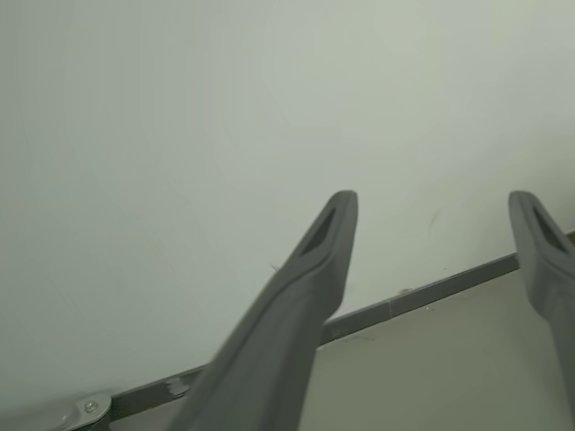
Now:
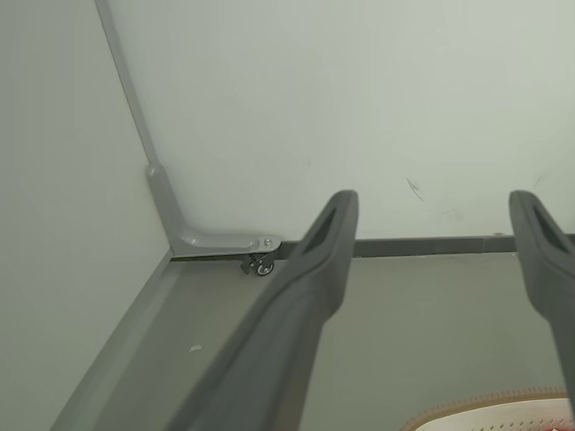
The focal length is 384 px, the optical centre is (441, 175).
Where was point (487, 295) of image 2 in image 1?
[407, 375]
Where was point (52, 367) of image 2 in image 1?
out of view
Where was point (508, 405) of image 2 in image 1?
out of view
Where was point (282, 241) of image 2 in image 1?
[114, 397]
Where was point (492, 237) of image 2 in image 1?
[397, 297]
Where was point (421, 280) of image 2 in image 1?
[321, 383]
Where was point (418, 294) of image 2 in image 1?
[322, 405]
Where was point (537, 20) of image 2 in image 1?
[381, 41]
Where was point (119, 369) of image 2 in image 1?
out of view
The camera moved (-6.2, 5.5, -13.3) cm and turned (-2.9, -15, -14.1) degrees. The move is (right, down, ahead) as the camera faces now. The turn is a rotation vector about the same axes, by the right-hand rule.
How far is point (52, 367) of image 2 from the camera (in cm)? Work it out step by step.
In image 1: out of view, so can't triangulate
Depth ≈ 47.5 cm
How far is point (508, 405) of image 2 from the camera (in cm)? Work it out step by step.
In image 1: out of view, so can't triangulate
Depth ≈ 46.8 cm
